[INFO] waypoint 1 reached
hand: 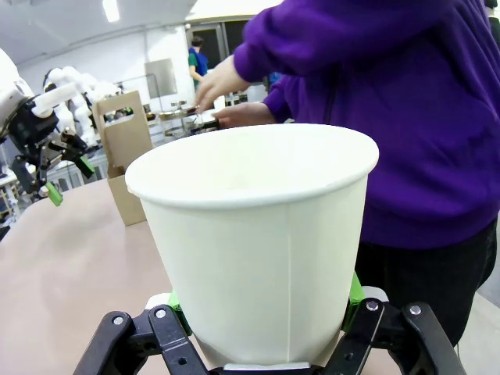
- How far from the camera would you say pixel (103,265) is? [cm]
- about 36.7cm
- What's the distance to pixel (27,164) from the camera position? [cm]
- about 34.4cm
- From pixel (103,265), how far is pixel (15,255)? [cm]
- about 26.8cm
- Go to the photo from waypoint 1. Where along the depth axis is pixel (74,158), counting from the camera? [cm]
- about 44.1cm
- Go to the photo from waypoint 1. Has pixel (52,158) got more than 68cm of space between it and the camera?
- no
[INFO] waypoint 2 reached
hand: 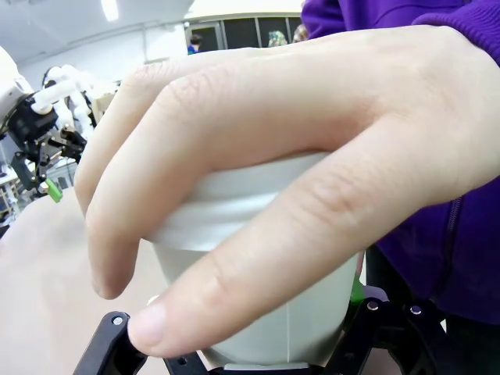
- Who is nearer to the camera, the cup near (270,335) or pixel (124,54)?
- the cup near (270,335)
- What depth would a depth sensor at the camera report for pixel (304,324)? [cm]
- about 8.2cm
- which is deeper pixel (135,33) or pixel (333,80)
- pixel (135,33)
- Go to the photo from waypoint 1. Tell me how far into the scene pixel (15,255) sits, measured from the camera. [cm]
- about 42.3cm
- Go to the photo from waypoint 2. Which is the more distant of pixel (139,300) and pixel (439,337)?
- pixel (139,300)
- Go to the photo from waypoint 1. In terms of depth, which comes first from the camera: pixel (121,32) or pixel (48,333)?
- pixel (48,333)
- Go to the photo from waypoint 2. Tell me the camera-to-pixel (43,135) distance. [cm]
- about 36.3cm
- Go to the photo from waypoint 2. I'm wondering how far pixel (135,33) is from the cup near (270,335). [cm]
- about 667.3cm
